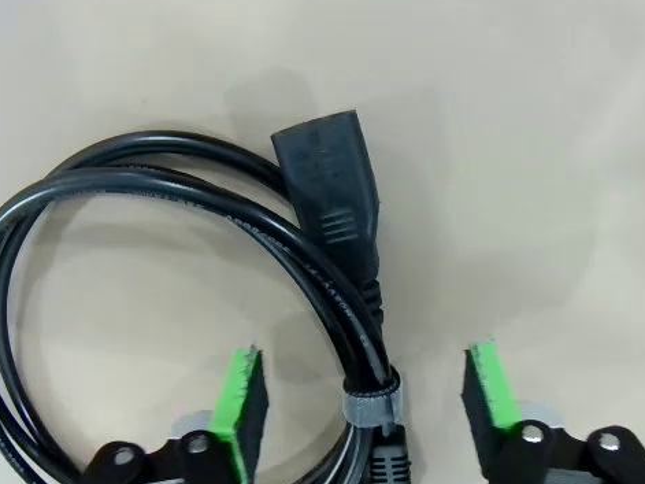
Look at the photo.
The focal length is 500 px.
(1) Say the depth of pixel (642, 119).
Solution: I'd say 146 mm.
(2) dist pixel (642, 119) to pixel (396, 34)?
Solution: That's roughly 94 mm.
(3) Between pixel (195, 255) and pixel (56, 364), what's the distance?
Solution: That's roughly 70 mm.
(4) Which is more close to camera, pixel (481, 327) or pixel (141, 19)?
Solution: pixel (141, 19)
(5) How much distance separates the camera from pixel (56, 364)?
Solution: Close to 159 mm.
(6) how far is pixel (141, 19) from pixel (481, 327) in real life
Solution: ~148 mm
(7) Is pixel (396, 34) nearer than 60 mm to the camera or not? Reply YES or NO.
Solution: NO
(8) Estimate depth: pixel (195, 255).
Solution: Pixel (195, 255) sits about 152 mm away.
